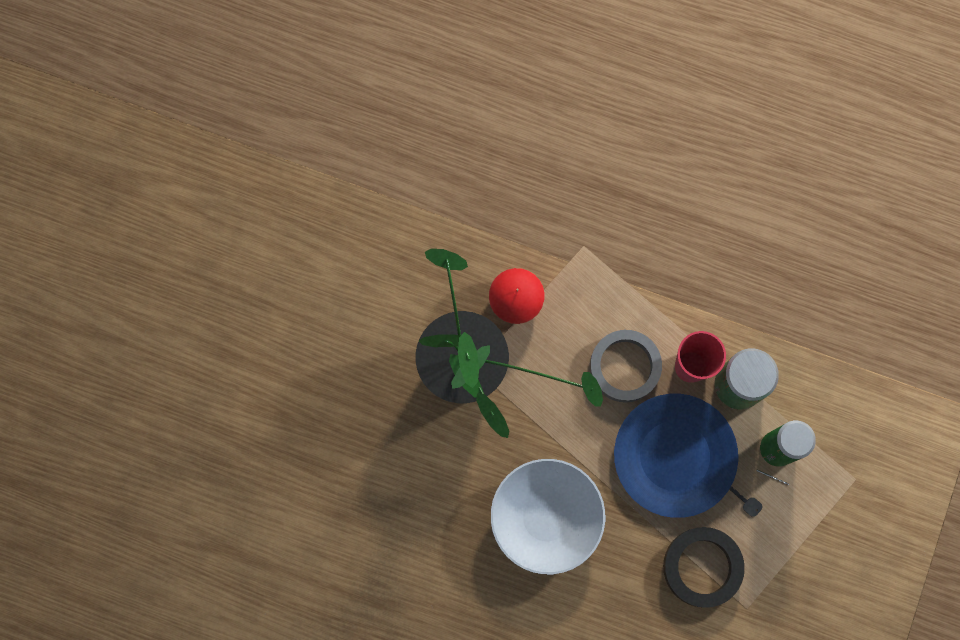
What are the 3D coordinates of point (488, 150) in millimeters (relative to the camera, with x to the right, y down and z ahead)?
(18, -361, 3135)

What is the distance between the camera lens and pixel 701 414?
2.15m

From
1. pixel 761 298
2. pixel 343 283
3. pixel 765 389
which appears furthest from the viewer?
pixel 761 298

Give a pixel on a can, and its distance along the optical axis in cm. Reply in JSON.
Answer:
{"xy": [788, 443], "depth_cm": 201.8}

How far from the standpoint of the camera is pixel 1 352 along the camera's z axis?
217.6cm

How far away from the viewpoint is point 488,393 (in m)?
2.05

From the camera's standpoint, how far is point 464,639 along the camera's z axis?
2.10 meters

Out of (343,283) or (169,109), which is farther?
(169,109)

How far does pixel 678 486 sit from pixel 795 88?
4.336 ft

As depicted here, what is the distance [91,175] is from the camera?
2.23 m

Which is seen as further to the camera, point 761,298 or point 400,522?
point 761,298

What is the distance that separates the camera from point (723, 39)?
10.434 feet

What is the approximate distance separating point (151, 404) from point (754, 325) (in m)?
1.39

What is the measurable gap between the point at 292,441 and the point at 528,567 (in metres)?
0.39

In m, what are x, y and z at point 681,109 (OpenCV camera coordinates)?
(0.432, -0.451, 3.152)

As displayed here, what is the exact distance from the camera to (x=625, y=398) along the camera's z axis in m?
2.14

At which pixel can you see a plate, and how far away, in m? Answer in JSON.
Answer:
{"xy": [676, 455], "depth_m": 2.145}

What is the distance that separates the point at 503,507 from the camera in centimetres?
211.3

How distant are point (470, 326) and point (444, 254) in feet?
0.67
